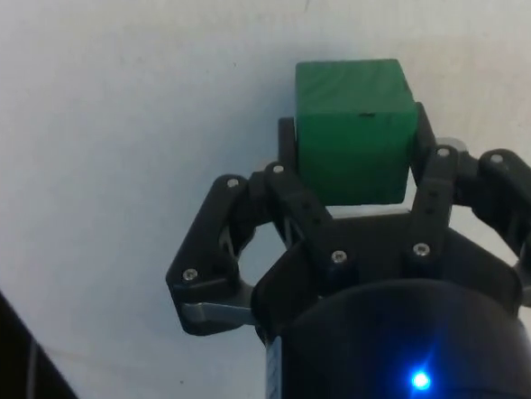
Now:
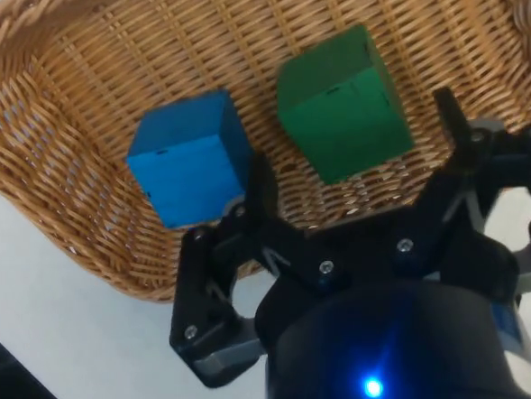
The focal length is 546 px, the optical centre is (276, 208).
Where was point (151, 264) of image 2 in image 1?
out of view
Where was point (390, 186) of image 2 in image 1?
out of view
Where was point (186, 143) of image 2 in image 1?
out of view
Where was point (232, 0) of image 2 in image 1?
out of view
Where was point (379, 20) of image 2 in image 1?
out of view
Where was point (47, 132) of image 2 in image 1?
out of view
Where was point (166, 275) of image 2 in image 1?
out of view
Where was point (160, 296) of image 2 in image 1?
out of view
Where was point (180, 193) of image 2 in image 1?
out of view
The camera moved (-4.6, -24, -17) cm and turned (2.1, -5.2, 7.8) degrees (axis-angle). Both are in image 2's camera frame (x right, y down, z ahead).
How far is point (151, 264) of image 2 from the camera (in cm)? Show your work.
In image 1: out of view, so can't triangulate
Depth by eye ≈ 35.1 cm
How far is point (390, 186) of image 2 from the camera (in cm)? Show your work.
In image 1: out of view, so can't triangulate
Depth by eye ≈ 30.1 cm
